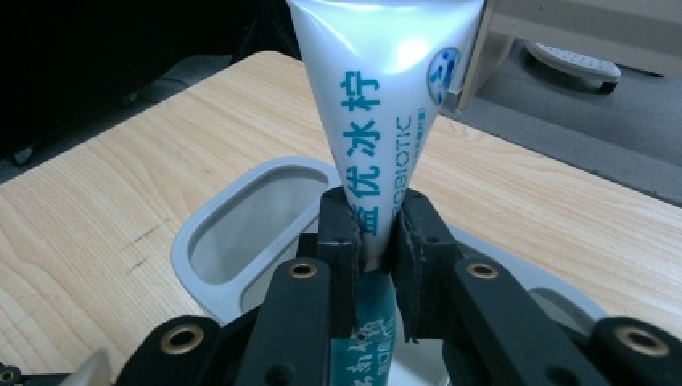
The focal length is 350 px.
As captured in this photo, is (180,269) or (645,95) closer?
(180,269)

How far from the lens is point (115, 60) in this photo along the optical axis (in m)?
1.224

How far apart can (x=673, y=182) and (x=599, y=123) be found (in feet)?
1.080

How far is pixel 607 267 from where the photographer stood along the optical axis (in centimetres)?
25.3

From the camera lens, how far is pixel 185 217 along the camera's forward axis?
0.924ft

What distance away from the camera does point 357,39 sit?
6.6 cm

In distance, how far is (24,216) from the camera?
0.281 m

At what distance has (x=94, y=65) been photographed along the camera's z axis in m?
1.181

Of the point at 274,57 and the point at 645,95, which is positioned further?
the point at 645,95

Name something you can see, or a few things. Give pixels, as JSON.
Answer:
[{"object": "white toothpaste tube", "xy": [378, 89]}]

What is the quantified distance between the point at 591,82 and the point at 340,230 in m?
1.910

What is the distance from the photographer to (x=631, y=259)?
25.7cm

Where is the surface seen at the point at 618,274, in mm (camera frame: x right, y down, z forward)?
(200, 59, 249)

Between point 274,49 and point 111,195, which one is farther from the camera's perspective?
point 274,49

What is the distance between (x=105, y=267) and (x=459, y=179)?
11.43 inches

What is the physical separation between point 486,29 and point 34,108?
150.7 cm

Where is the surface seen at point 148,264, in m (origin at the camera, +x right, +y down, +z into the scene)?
(-0.139, 0.052, 0.252)

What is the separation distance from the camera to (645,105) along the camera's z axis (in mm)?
1438
